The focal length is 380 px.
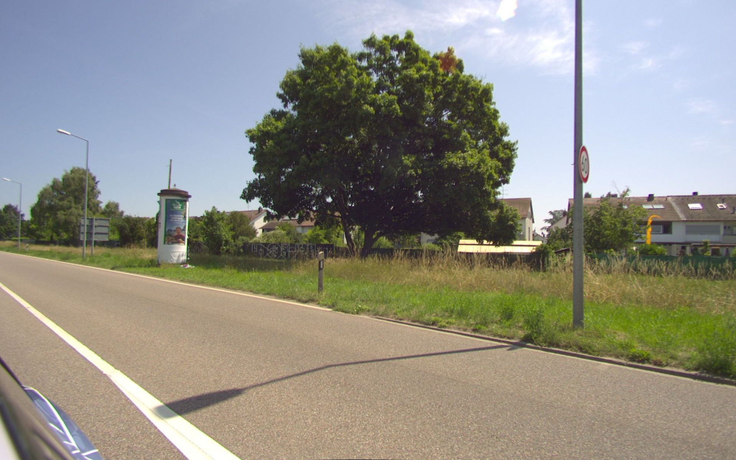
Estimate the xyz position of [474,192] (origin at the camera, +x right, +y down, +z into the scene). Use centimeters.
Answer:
(575, -180, 1962)

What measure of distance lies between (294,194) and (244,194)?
12.5ft

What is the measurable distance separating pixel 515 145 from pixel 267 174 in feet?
54.5

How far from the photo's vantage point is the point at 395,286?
474 inches

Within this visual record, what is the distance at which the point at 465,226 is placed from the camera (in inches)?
1027

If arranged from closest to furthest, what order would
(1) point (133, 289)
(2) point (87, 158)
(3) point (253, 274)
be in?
1. (1) point (133, 289)
2. (3) point (253, 274)
3. (2) point (87, 158)

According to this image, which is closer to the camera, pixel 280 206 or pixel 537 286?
pixel 537 286

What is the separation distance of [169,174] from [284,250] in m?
17.2

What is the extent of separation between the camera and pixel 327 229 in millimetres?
35236

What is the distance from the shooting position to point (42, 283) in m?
13.5

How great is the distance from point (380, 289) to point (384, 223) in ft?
47.6

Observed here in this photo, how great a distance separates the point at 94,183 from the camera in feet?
237

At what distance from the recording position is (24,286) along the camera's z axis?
12603 mm

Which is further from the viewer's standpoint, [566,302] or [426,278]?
[426,278]

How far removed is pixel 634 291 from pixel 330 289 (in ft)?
24.3

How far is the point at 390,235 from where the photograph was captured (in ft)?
96.3

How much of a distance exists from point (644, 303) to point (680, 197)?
61231mm

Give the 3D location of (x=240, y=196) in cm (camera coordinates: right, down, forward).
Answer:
(-841, -216, 2628)

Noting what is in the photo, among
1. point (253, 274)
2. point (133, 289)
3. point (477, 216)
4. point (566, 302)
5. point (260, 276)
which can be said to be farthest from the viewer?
point (477, 216)

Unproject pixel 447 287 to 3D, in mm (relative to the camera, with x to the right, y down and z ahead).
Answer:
(2436, 1653, 11000)

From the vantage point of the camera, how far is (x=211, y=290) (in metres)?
11.6

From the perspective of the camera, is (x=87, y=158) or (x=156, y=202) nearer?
(x=156, y=202)

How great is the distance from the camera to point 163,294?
10869 mm
